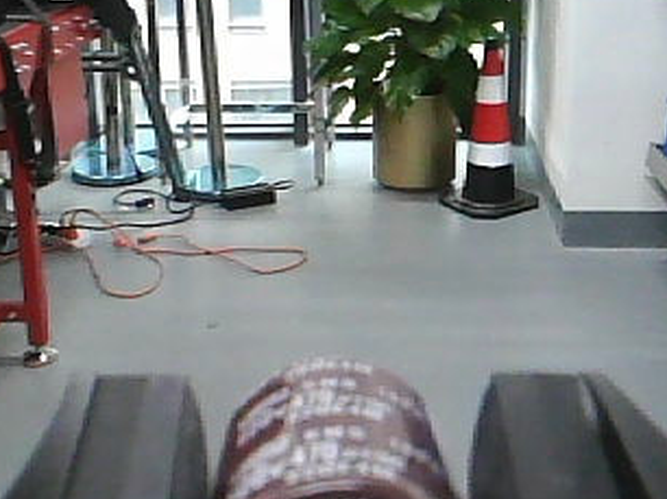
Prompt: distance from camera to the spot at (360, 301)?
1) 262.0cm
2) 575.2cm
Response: 1

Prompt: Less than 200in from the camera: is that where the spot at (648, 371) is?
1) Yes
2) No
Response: 1

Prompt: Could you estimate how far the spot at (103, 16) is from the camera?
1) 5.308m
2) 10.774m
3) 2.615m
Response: 3

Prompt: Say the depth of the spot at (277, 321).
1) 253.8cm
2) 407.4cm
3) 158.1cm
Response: 1

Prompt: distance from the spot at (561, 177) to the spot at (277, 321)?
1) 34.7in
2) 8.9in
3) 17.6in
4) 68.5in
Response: 1

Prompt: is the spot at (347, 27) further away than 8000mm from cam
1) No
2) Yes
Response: 1

